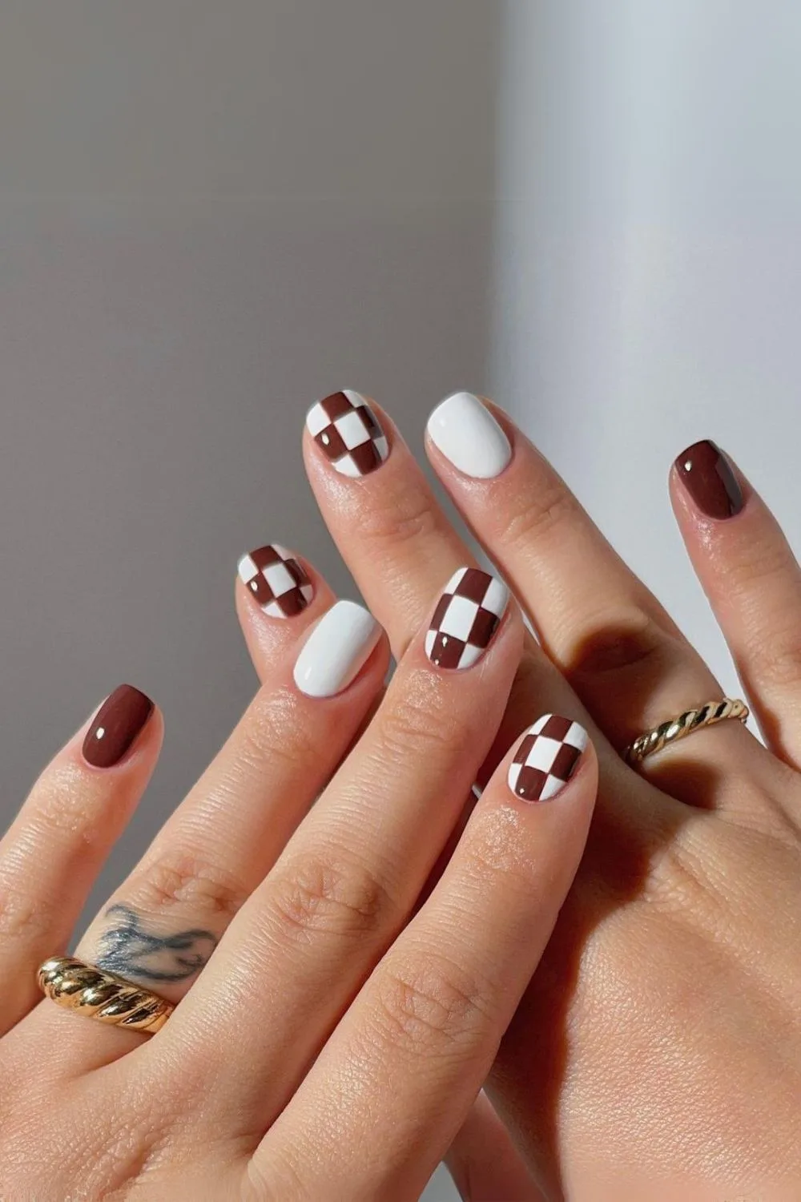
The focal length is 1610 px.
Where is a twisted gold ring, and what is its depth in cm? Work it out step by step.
Pixel: (101, 994)
Edges: (38, 970), (166, 1019)
Apparent span = √((166 − 38)² + (1019 − 970)²) = 137 px
True span ≈ 2.0 cm
Distance from the camera = focal length × true span ÷ apparent span = 1610 × 2.0 ÷ 137 = 23.5 cm
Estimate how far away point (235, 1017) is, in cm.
22.4
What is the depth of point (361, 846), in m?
0.235
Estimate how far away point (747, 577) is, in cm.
27.6
